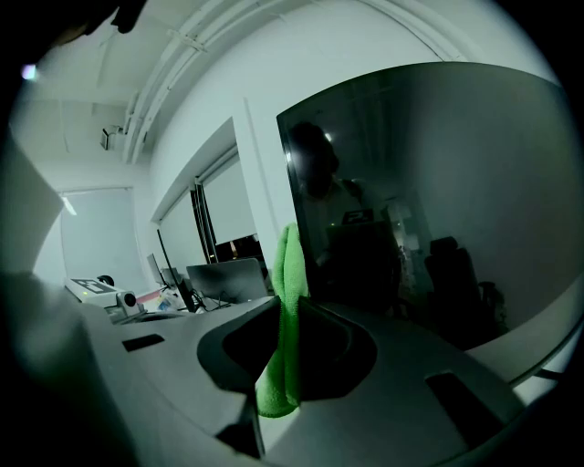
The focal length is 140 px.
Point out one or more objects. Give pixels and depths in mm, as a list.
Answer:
- cloth [285,311]: 97 mm

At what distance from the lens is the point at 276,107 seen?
0.511 metres

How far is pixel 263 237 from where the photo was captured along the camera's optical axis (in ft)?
1.947

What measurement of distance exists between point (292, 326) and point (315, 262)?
5.6cm

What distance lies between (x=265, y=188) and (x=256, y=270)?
1.124 feet

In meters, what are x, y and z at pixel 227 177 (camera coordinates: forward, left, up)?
(0.930, 0.473, 0.396)

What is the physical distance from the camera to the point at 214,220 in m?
1.061

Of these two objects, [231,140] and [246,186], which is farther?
[231,140]

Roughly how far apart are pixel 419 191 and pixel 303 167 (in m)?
0.090

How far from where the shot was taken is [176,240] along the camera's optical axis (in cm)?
141.1

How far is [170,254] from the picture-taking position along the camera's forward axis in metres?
1.591

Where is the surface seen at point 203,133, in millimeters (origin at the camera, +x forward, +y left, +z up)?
(731, 606, 666)

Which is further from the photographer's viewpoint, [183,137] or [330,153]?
[183,137]

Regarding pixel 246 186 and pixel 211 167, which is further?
pixel 211 167

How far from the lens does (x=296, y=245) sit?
0.114 metres

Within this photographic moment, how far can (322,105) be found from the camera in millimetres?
100

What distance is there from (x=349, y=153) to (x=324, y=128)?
1.33 inches

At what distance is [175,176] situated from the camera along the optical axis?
96.1cm
